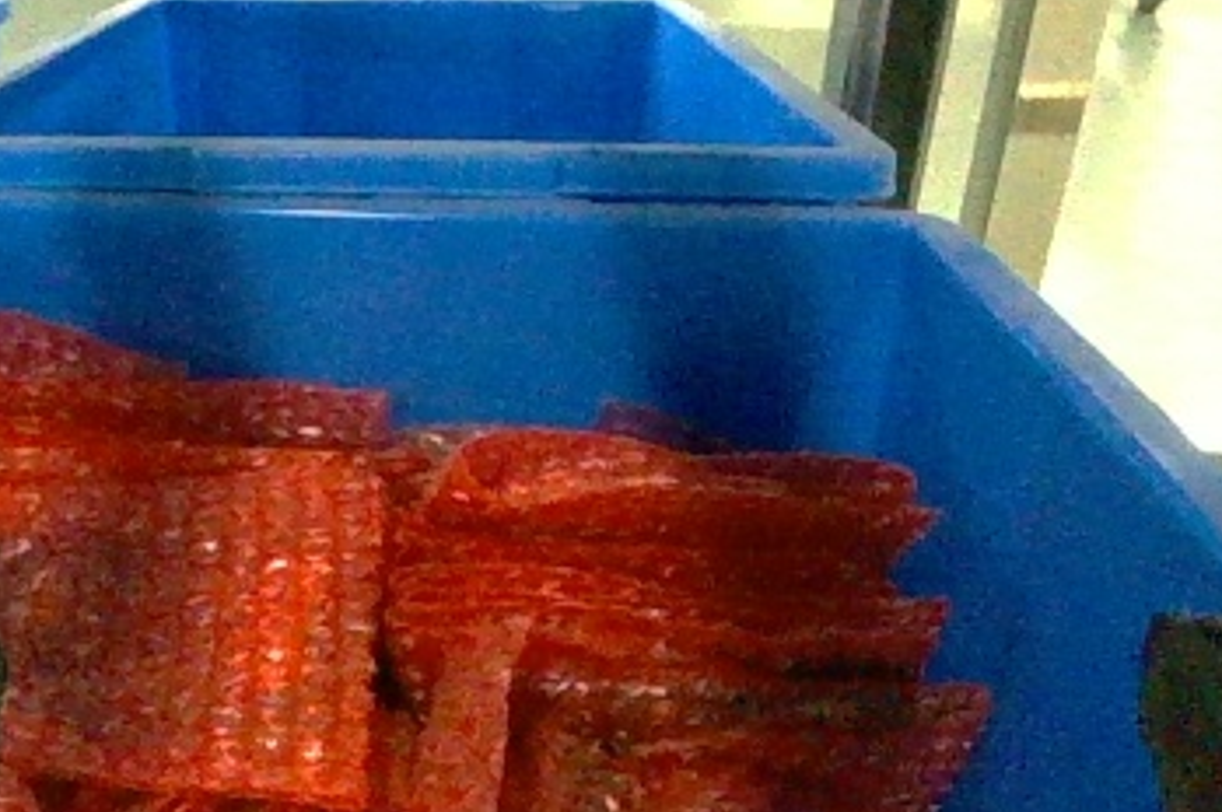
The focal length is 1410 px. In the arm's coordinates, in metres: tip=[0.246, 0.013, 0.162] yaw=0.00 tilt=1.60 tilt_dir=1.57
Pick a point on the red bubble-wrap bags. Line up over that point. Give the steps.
Red bubble-wrap bags: pixel (446, 757)
Where the gripper would land: below the picture
Gap right in the picture: about -0.007 m
Gap up in the picture: about 0.153 m
Picture right, in the arm's axes = (cos(yaw), sin(yaw)) = (cos(0.00), sin(0.00)) = (1.000, 0.000)
Picture up, in the arm's axes = (-sin(yaw), cos(yaw)) = (0.000, 1.000)
Move = gap right * picture right + gap up * picture up = -0.007 * (1.000, 0.000) + 0.153 * (0.000, 1.000) = (-0.007, 0.153) m
New position = tip + move = (0.246, 0.013) + (-0.007, 0.153) = (0.239, 0.166) m
Length of the move = sqrt((-0.007)^2 + 0.153^2) = 0.153 m
Lined up to begin with (within 0.02 m)? 0.153 >= 0.02, so no
